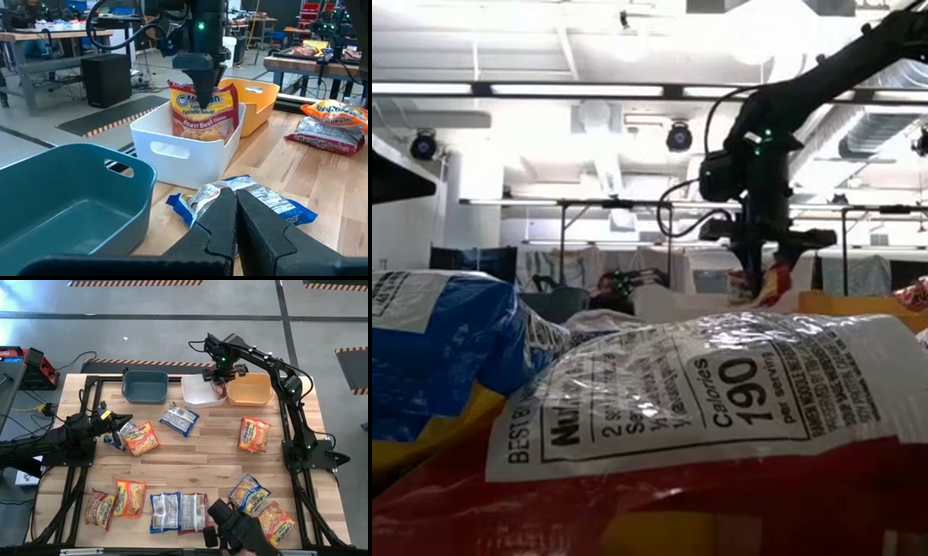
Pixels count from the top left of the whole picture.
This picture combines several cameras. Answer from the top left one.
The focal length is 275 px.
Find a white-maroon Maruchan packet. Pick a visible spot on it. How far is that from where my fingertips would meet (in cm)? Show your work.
Where the fingertips would meet: pixel (238, 202), depth ≈ 11.0 cm
White-maroon Maruchan packet: pixel (325, 137), depth ≈ 52.6 cm
Ahead = object depth − fingertip depth = 52.6 − 11.0 = 41.6 cm
Right of the fingertips ≈ 20.7 cm
Down from the fingertips ≈ -5.2 cm
Distance = √(ahead² + right² + down²) = √(41.6² + 20.7² + (-5.2)²) = 46.8 cm
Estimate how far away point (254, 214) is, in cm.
8.1
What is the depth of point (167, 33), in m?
0.44
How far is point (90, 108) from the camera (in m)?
3.42
